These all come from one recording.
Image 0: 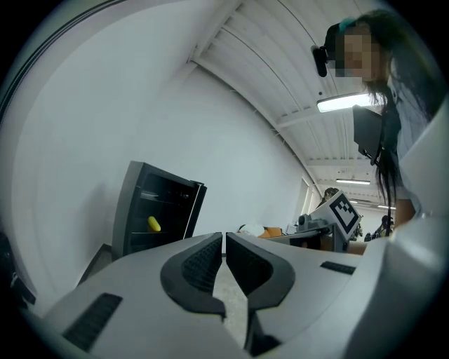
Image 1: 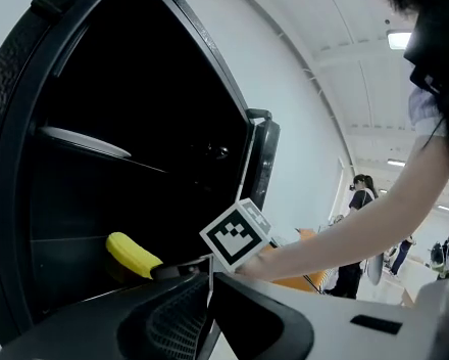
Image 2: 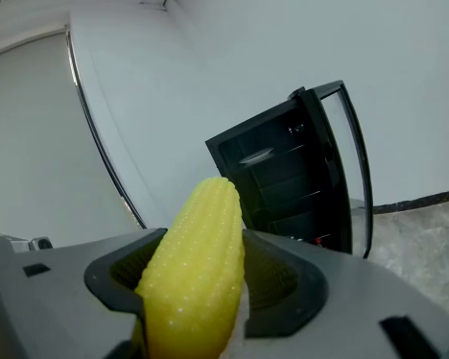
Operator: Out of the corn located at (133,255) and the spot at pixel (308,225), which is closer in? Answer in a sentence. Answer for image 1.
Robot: The corn located at (133,255) is the nearer one.
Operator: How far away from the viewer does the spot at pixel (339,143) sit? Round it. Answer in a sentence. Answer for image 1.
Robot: I'd estimate 3.0 m.
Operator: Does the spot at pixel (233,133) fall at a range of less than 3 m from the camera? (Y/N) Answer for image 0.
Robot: Y.
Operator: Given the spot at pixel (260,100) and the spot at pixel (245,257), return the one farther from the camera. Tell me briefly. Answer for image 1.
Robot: the spot at pixel (260,100)
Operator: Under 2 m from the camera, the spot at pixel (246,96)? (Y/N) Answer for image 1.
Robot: Y.
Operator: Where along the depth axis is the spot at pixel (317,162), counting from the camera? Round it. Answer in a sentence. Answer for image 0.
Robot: It's roughly 2.6 m from the lens.
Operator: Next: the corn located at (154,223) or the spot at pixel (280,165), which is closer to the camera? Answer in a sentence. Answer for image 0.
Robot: The corn located at (154,223) is nearer the lens.
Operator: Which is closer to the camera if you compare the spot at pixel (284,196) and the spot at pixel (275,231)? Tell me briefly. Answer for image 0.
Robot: Should be the spot at pixel (275,231).
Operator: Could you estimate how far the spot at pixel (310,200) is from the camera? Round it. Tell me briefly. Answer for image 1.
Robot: Close to 2.2 m.
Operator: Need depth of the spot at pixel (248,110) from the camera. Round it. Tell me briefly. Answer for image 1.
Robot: 0.3 m, roughly.
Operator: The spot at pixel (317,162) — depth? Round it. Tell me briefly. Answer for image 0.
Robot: Roughly 2.6 m.
